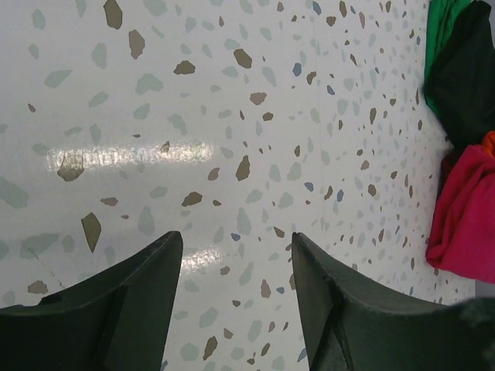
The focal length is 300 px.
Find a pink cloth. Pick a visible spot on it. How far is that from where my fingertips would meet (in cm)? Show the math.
Where the fingertips would meet: pixel (235, 237), depth ≈ 14.8 cm
Pink cloth: pixel (461, 245), depth ≈ 49.0 cm
Forward = object depth − fingertip depth = 49.0 − 14.8 = 34.2 cm
Right of the fingertips ≈ 35.1 cm
Down from the fingertips ≈ 7.0 cm
Total distance = √(forward² + right² + down²) = √(34.2² + 35.1² + 7.0²) = 49.5 cm
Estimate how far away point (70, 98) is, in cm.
19.7
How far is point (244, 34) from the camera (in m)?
0.279
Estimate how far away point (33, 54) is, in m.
0.185
